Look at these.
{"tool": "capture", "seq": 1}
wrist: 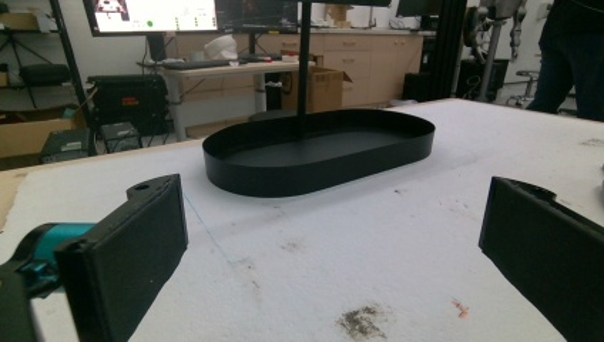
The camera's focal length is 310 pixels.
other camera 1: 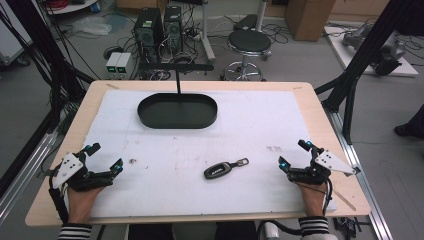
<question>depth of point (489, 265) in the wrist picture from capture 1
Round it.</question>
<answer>19 cm.</answer>
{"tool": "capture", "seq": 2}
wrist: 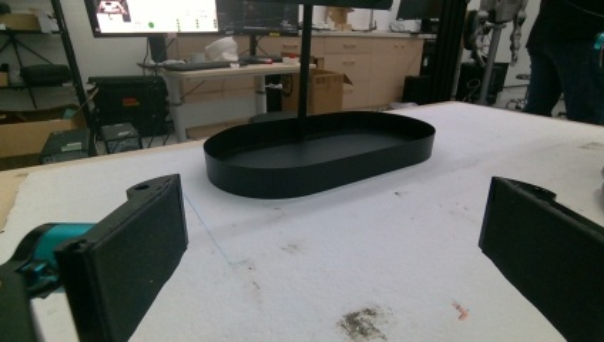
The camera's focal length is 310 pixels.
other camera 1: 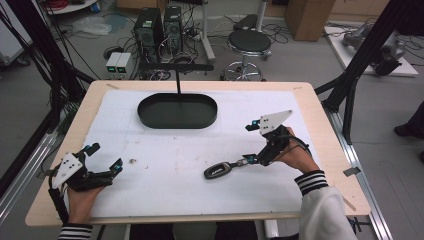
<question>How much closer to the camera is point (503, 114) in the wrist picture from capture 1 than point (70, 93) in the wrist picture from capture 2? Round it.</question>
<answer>189 cm.</answer>
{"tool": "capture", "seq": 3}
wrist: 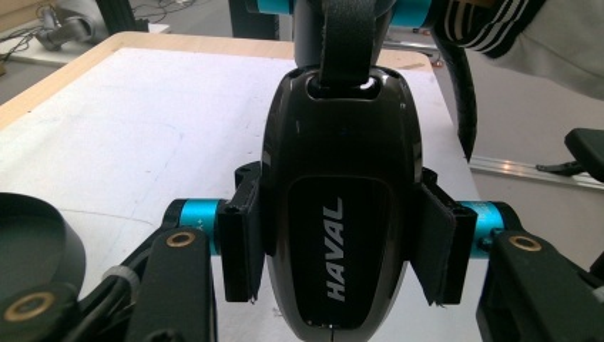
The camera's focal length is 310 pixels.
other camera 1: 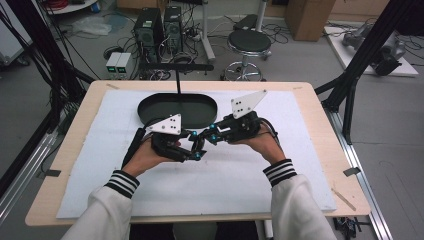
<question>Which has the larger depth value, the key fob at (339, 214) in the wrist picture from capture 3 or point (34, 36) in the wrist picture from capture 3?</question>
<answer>Point (34, 36) in the wrist picture from capture 3.</answer>
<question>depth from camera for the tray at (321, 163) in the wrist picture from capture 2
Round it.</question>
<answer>28 cm.</answer>
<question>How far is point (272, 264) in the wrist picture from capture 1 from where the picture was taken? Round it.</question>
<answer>19 cm.</answer>
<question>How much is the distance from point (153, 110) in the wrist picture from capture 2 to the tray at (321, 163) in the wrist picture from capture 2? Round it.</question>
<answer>253 cm.</answer>
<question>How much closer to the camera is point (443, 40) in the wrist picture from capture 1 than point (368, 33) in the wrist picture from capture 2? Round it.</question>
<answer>142 cm.</answer>
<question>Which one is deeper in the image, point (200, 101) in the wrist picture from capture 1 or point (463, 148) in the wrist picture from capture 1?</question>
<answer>Point (200, 101) in the wrist picture from capture 1.</answer>
